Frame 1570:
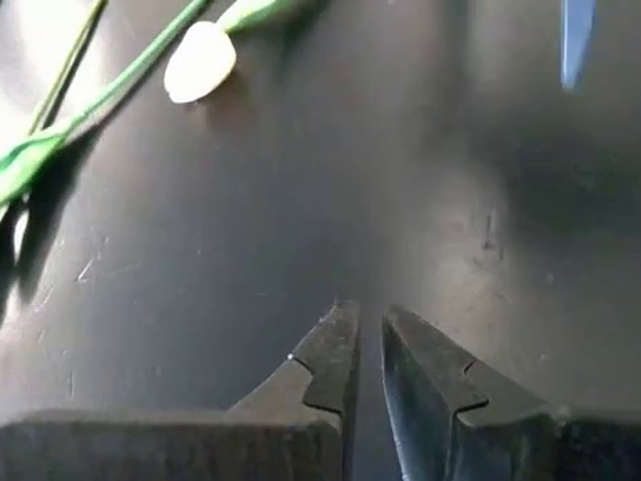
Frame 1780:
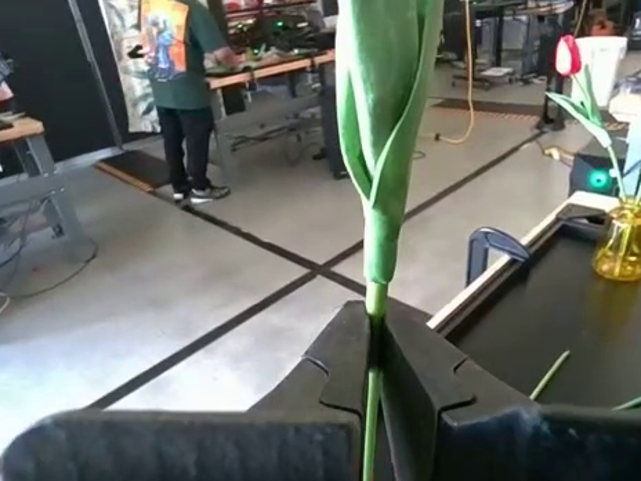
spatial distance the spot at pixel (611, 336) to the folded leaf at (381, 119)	556 mm
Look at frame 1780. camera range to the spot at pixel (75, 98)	4521 mm
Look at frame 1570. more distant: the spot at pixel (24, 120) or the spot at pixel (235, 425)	The spot at pixel (24, 120)
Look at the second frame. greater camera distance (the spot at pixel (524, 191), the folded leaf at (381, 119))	The spot at pixel (524, 191)
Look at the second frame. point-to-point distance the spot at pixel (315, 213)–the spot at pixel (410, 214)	631 mm
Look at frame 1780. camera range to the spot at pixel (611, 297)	573 mm
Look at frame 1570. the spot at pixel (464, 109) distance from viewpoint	233 mm
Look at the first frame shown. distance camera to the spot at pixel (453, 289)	197 mm
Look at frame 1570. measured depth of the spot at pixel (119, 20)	324 mm
